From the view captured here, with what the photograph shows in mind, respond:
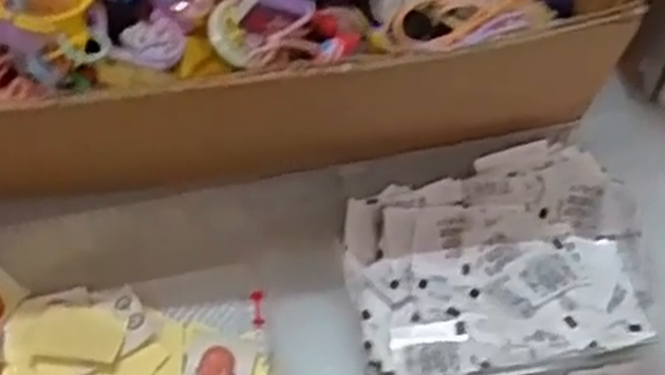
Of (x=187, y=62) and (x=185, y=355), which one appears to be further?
(x=185, y=355)

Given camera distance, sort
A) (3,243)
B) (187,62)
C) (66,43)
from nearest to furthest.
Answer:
(66,43), (187,62), (3,243)

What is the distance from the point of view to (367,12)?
1.273 ft

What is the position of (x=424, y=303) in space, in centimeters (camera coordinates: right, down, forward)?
(4.0, 5.0, 38.7)

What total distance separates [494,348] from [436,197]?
0.245 ft

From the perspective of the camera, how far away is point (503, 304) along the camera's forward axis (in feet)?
1.269

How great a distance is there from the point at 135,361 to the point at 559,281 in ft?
0.624

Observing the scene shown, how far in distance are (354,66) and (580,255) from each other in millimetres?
155

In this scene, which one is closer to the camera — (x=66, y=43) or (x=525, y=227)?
(x=66, y=43)

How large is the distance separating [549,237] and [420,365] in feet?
0.287

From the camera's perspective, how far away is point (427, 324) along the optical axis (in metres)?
0.382

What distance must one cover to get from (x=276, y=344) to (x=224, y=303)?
36mm

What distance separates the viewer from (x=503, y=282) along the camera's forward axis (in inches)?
15.47

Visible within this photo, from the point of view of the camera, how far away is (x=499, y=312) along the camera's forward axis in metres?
0.385

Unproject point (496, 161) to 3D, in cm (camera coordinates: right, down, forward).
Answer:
(7.2, -1.1, 39.6)

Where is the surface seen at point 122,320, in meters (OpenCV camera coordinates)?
(-0.094, 0.060, 0.408)

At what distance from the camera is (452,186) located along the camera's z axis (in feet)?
1.353

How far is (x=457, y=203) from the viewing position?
0.417 metres

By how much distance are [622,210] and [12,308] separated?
0.282 metres

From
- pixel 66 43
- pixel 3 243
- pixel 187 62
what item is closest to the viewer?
pixel 66 43

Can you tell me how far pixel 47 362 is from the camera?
400 millimetres

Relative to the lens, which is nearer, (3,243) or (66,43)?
(66,43)

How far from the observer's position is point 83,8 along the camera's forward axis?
1.059 feet
